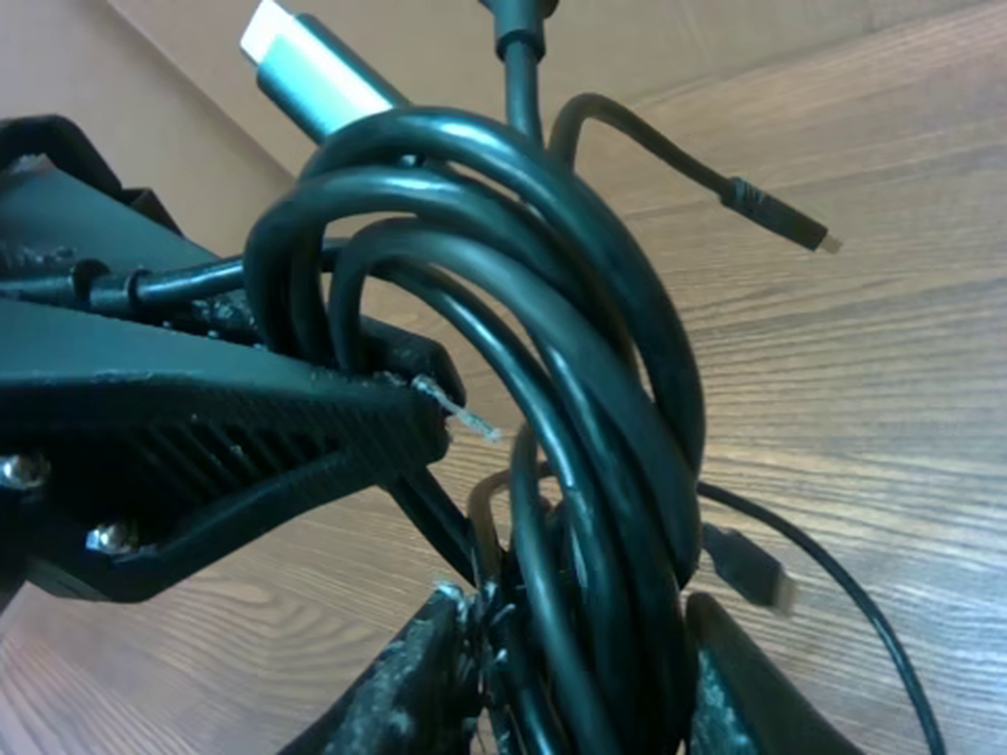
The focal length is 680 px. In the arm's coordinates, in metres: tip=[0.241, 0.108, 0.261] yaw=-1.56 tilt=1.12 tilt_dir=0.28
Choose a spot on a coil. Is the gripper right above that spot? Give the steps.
Coil: pixel (575, 359)
Spot straight below the gripper: (586, 624)
Gap right in the image ≈ 0.018 m
Gap up in the image ≈ 0.016 m
Image right, in the arm's axes = (cos(yaw), sin(yaw)) = (cos(-1.56), sin(-1.56)) = (0.011, -1.000)
Image up, in the arm's axes = (-sin(yaw), cos(yaw)) = (1.000, 0.011)
Move = gap right · image right + gap up · image up = 0.018 · (0.011, -1.000) + 0.016 · (1.000, 0.011) = (0.016, -0.018) m
Goal = tip + move = (0.241, 0.108) + (0.016, -0.018) = (0.257, 0.090) m
Distance to move = √(0.016² + (-0.018)²) = 0.024 m
Lined up (within 0.02 m)? 0.024 ≥ 0.02, so no
